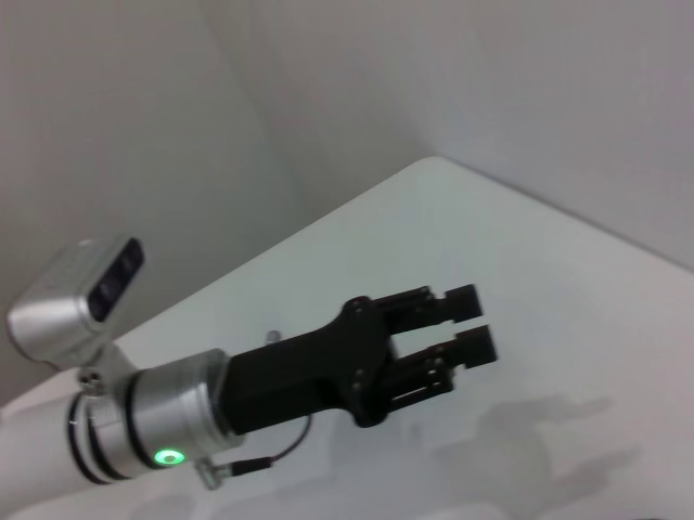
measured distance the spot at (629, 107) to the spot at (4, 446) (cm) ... 44.4
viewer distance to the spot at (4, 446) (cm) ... 37.3
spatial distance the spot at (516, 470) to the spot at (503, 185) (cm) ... 34.6
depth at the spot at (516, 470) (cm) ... 42.5
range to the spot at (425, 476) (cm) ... 44.6
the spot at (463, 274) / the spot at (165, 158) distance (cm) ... 100.7
